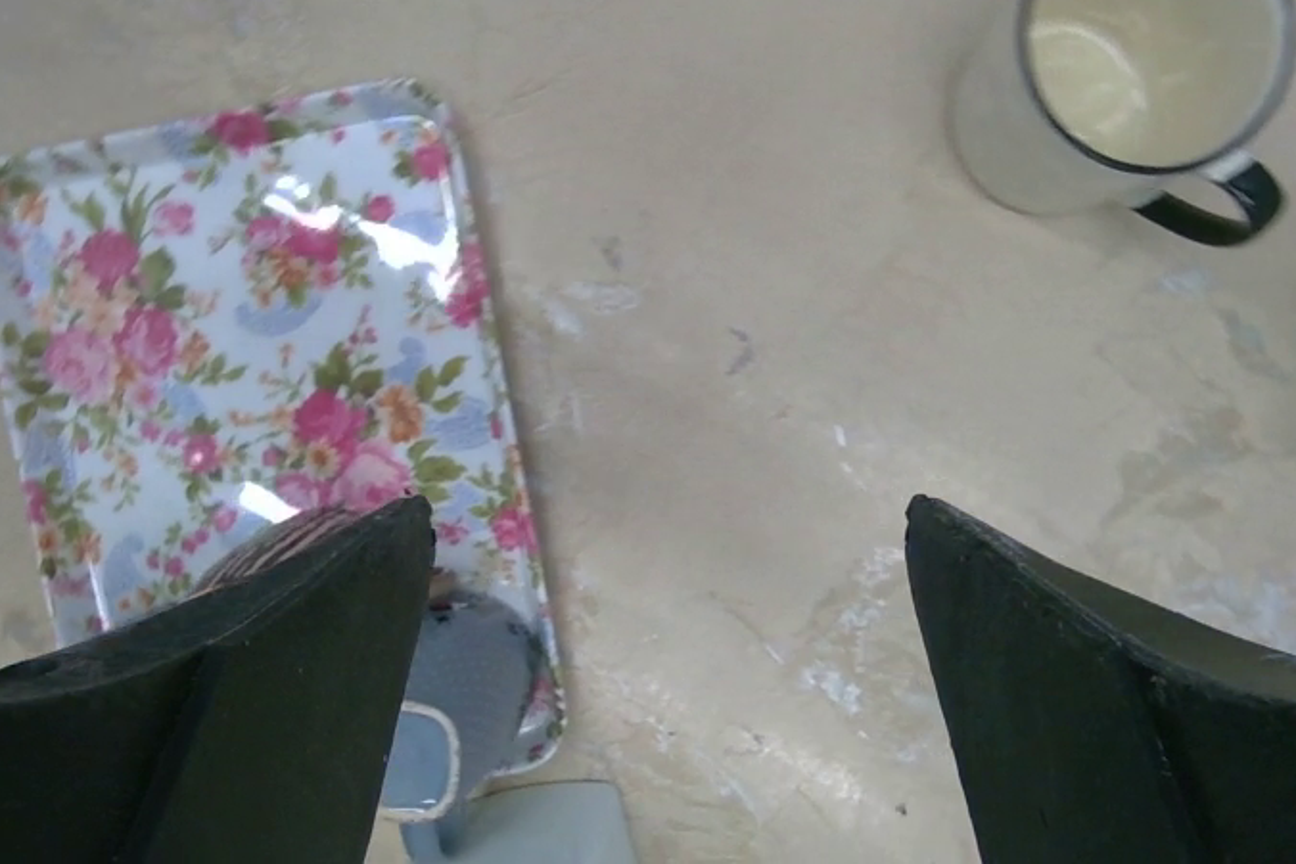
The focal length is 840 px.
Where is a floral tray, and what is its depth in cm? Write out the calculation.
Position in the image: (135, 328)
Edge pixels: (27, 508), (510, 413)
Span in pixels = √((510 - 27)² + (508 - 413)²) = 492 px
True span ≈ 21.2 cm
Distance = focal length · true span / span in pixels = 840 · 21.2 / 492 = 36.2 cm
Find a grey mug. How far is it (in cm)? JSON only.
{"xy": [457, 682], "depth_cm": 29.0}
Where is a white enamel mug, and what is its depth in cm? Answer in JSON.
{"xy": [1132, 69], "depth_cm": 34.5}
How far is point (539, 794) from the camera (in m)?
0.357
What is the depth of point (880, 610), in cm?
36.0
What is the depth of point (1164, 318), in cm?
35.3
